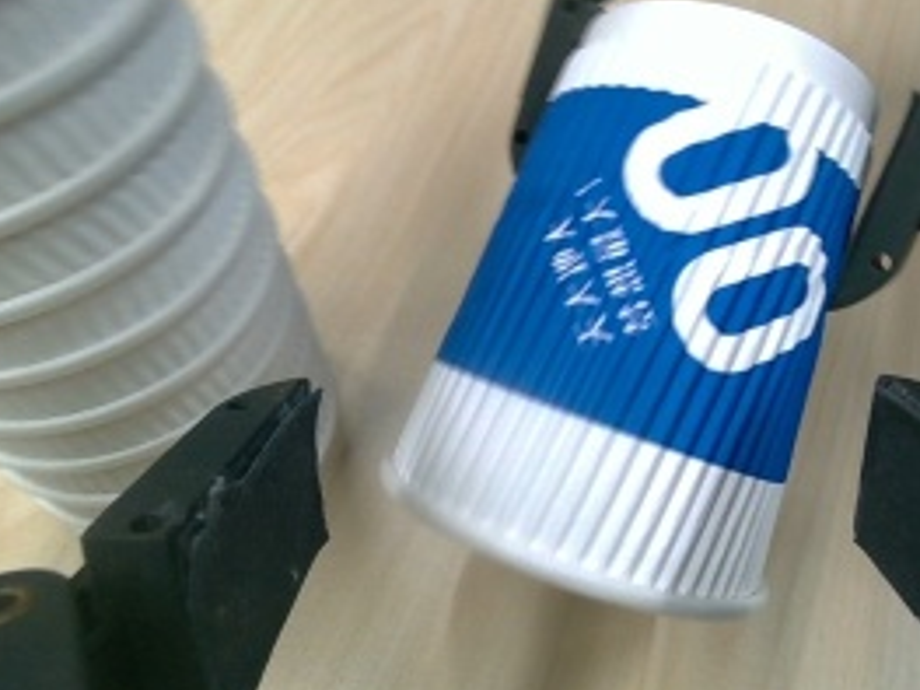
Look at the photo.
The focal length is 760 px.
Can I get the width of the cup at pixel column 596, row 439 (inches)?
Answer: Approx. 2.2 in.
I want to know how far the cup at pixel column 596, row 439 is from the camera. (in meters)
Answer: Approx. 0.111 m.
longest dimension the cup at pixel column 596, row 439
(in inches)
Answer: Approx. 3.6 in.
